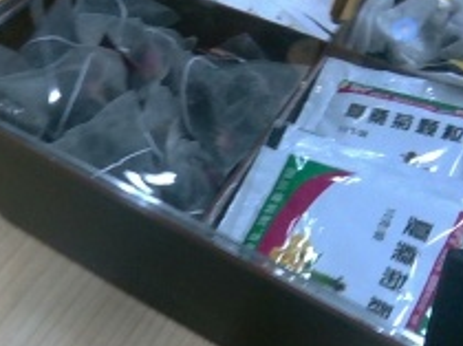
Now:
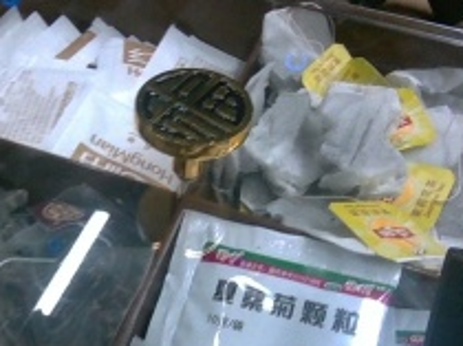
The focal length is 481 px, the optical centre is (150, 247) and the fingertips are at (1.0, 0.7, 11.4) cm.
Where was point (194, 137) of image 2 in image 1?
out of view
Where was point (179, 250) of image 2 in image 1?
[319, 83]
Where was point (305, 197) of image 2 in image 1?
[425, 66]
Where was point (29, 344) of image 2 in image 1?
[202, 123]
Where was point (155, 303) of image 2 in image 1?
[295, 119]
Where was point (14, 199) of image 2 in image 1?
[186, 42]
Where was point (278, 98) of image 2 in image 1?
out of view
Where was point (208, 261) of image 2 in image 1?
[343, 92]
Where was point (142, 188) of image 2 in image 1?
[293, 39]
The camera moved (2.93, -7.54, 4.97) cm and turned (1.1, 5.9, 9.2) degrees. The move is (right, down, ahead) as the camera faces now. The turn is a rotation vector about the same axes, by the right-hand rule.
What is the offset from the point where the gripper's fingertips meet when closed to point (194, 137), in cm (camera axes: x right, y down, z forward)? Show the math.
Same point in image 1: out of view, so can't triangulate
Depth by eye ≈ 12.5 cm
Right of the camera = (x - centre x) · depth / focal length = (194 - 150) · 12.5 / 481 = 1.1 cm
Down from the camera = (y - centre y) · depth / focal length = (137 - 247) · 12.5 / 481 = -2.9 cm
Offset = (right, down, depth) - fingertips = (1.1, -2.9, 12.5) - (1.0, 0.7, 11.4) = (0.1, -3.6, 1.1) cm
Is that point where the fingertips would close? no
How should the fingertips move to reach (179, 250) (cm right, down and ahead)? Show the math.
Same point in image 1: (319, 83)
Lens distortion: small
With the camera's turn undone = (319, 83) rotated by (-1.1, -5.9, -9.2) degrees = (238, 77)
Disparity in y = 77 - 250 = -173 px
Pixels from centre = 77 - 247 = -170 px
Depth = (focal length · move down - pixels from centre · move ahead) / disparity = (481 · (-7.54) - (-170) · 4.97) / (-173) = (-3626.74 - (-844.9)) / (-173) = -2781.84 / (-173) = 16.1 cm
Right of the camera = (x - centre x) · depth / focal length = (179 - 150) · 16.1 / 481 = 1.0 cm
Down from the camera = (y - centre y) · depth / focal length = (250 - 247) · 16.1 / 481 = 0.1 cm
Offset = (right, down, depth) - fingertips = (1.0, 0.1, 16.1) - (1.0, 0.7, 11.4) = (0.0, -0.6, 4.7) cm
Is that point where the fingertips would close? no
